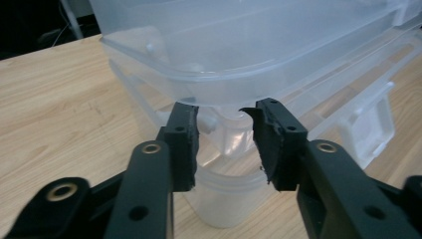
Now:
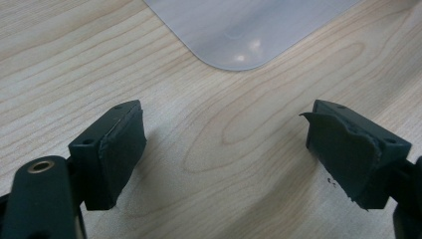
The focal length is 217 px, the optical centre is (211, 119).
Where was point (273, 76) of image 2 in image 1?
[244, 231]
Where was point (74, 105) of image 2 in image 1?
out of view
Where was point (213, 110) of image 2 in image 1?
out of view
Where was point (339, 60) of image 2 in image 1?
[285, 218]
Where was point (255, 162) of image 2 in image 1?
out of view
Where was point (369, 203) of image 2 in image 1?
on the gripper
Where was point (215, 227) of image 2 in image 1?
out of view
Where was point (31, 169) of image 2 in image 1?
on the gripper
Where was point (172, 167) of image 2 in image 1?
out of view
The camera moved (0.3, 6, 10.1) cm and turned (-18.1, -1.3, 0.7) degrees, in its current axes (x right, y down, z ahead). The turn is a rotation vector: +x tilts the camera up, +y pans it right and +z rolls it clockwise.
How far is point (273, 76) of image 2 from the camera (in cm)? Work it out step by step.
In image 1: (244, 231)
Lens distortion: small
With the camera's turn undone = (244, 231) rotated by (18.1, 1.3, -0.7) degrees = (246, 154)
Disparity in y = 154 − 76 = 78 px
Pixels from centre = 154 − 119 = 35 px
Depth = (focal length × move down − pixels from centre × move ahead) / disparity = (217 × 6 − 35 × 10.1) / 78 = (1302 − 353.5) / 78 = 948.5 / 78 = 12.2 cm
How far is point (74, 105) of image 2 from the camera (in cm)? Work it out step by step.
In image 1: out of view, so can't triangulate
Estimated depth ≈ 11.1 cm
